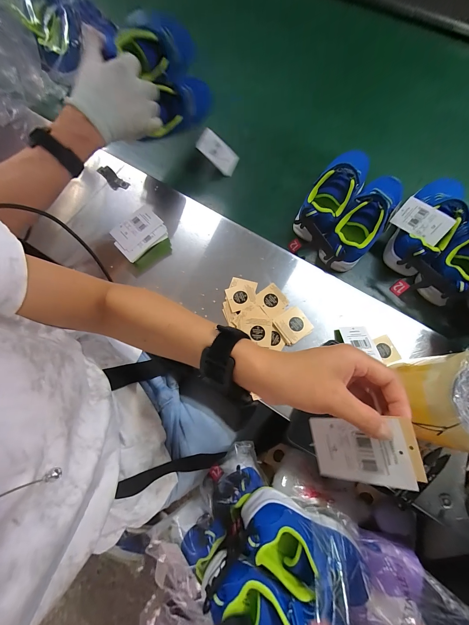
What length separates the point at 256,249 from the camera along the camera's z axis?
43.4 cm

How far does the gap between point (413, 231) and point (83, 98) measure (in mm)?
535

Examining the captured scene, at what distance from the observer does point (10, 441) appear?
170 mm

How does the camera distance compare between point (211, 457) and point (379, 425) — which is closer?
point (379, 425)

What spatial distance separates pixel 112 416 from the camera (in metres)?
0.289

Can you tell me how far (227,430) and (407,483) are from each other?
0.989 feet

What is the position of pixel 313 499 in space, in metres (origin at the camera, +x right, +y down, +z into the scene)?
(0.132, 0.314, 0.411)

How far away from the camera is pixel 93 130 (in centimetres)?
34.8

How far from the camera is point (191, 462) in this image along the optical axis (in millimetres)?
393

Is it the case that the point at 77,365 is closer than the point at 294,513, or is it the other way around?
the point at 77,365

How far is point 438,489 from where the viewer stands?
330 millimetres

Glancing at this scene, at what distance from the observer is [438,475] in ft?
1.095

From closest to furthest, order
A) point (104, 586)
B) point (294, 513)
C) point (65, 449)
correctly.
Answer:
point (65, 449), point (294, 513), point (104, 586)

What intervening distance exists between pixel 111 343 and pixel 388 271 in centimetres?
50.7

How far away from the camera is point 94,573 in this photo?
0.848m

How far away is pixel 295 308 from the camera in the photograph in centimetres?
39.2

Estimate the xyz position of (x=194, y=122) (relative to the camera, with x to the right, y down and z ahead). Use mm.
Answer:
(-87, -410, 528)

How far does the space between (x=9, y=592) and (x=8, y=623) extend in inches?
0.58

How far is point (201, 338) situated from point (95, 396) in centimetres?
17.1

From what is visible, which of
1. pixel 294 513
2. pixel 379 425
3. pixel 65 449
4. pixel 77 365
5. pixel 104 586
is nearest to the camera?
pixel 379 425

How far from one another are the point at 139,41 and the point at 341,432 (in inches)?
24.03

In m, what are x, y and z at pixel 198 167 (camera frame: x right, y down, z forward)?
(-0.076, -0.306, 0.516)

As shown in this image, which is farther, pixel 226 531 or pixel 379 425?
pixel 226 531
